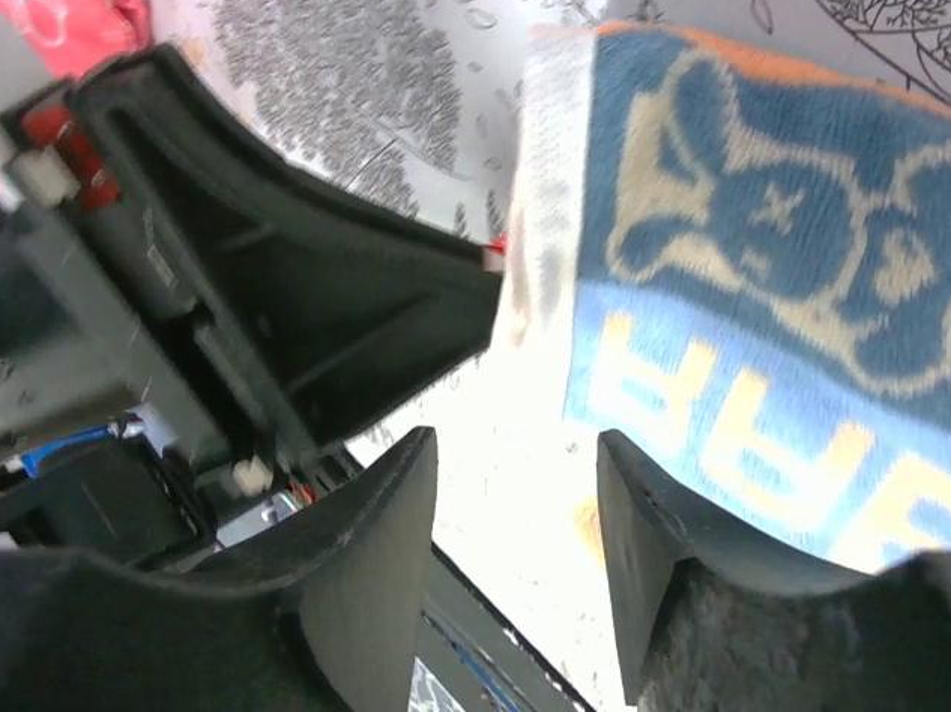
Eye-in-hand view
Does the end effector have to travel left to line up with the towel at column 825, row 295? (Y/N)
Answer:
N
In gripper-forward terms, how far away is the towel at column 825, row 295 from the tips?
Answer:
1.6 cm
